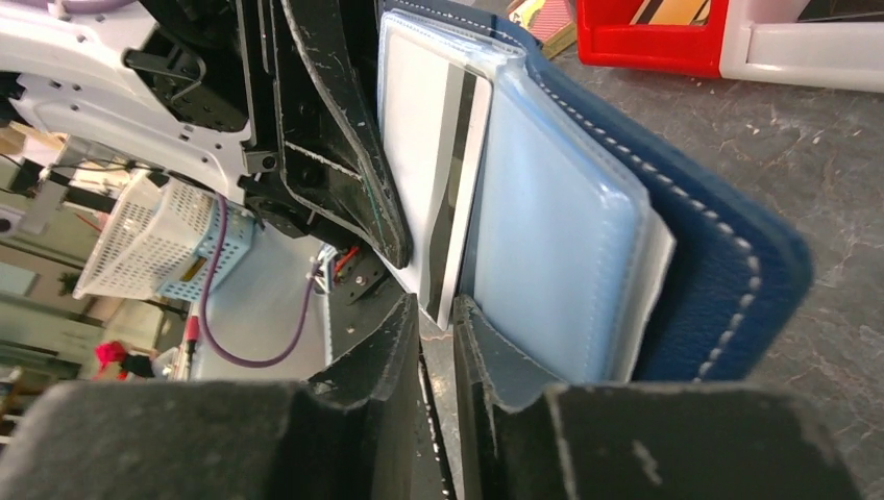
[INFO] the light grey credit card at pixel (430, 156) along-axis offset from fingertips: 2.8cm
[INFO] the light blue pocket at pixel (553, 240) horizontal side vs hand: Right
[INFO] the light blue pocket at pixel (553, 240) z-depth: 9.9cm
